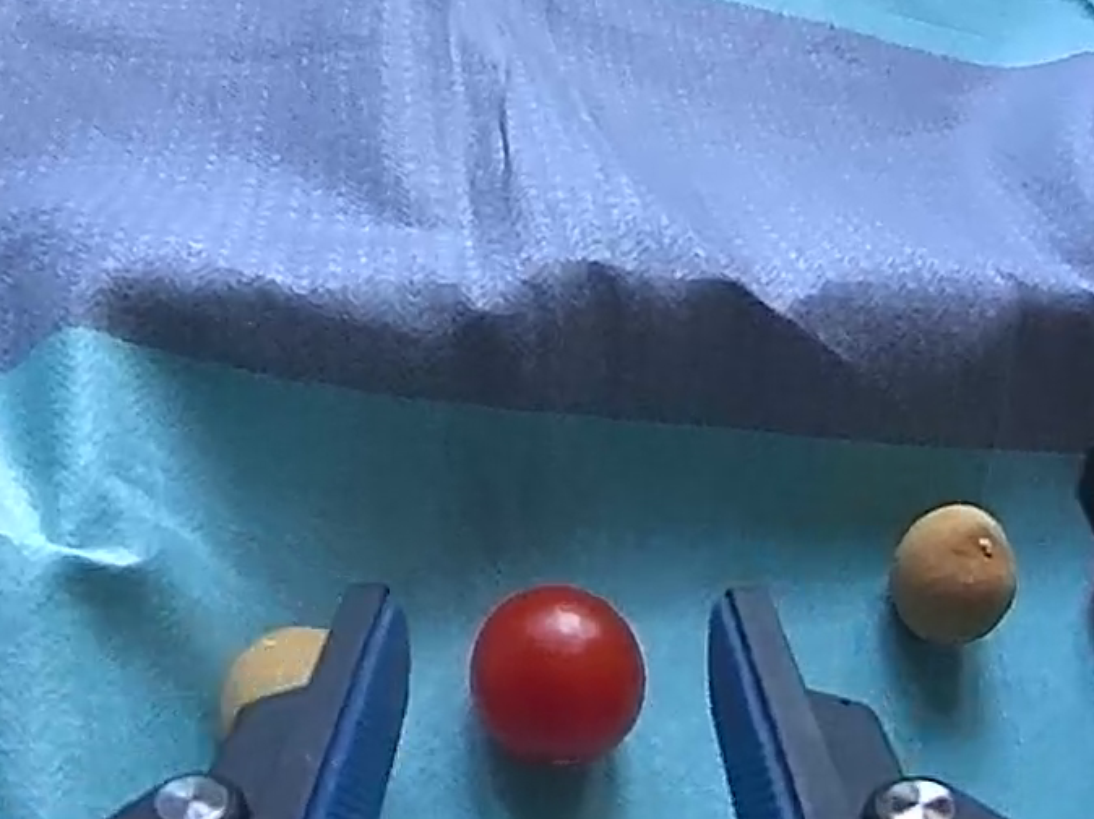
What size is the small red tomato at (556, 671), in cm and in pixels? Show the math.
Actual size ~ 2.8 cm
Edges: (556, 586), (556, 763)
Size in pixels = 763 - 586 = 177 px
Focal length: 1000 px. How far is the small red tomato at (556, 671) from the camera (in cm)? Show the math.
Distance from the camera = focal length * actual size / size in pixels = 1000 * 2.8 / 177 = 15.8 cm
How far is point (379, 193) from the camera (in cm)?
19.0
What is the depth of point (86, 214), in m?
0.167
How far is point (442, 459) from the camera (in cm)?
16.7
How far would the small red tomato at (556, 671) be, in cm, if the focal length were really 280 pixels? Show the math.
Distance from the camera = focal length * actual size / size in pixels = 280 * 2.8 / 177 = 4.4 cm
